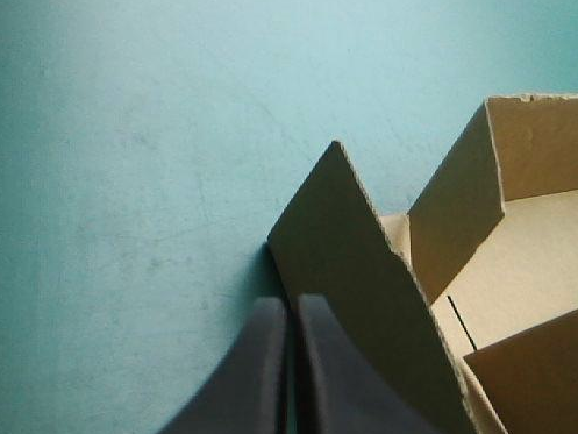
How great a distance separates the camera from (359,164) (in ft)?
1.346

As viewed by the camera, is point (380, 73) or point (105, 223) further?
point (380, 73)

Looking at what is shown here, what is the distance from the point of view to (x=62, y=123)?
34.3 centimetres

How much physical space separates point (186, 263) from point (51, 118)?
0.122m

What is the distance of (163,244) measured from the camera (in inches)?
12.79

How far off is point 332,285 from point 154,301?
9.5 centimetres

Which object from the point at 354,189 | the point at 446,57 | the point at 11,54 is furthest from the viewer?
the point at 446,57

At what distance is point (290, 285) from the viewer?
1.061 ft

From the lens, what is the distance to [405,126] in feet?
1.471

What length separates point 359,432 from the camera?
72 mm

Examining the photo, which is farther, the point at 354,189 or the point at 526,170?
the point at 526,170

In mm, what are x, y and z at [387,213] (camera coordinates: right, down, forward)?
(68, -2, 393)

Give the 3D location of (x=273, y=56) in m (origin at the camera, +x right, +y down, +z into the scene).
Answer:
(-0.012, -0.125, 0.440)

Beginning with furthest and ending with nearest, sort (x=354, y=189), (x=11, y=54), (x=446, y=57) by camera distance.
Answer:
(x=446, y=57), (x=11, y=54), (x=354, y=189)

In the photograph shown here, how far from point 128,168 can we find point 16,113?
0.234 feet

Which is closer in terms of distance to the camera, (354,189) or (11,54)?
(354,189)

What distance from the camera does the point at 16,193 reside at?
31.1 cm

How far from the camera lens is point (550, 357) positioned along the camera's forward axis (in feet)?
0.938

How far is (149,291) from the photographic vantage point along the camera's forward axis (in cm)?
30.8

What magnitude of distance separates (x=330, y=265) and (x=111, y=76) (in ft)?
0.664

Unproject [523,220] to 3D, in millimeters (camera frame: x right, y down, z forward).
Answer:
(175, 2, 433)
